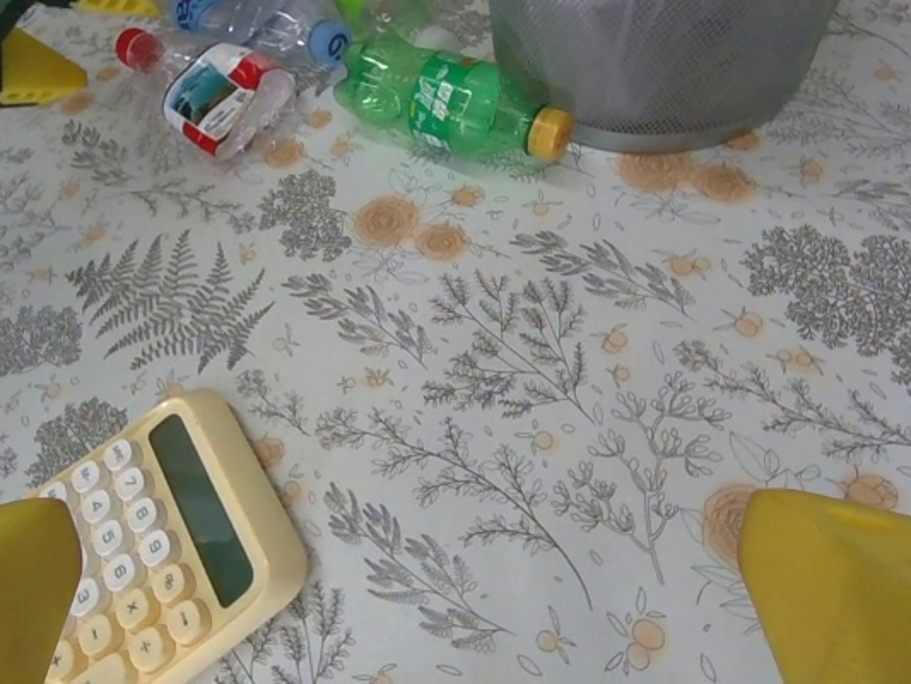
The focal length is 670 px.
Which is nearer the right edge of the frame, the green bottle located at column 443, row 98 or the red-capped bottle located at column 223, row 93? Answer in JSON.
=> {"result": "the green bottle"}
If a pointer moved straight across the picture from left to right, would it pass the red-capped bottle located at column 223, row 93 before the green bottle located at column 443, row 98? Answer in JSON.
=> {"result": "yes"}
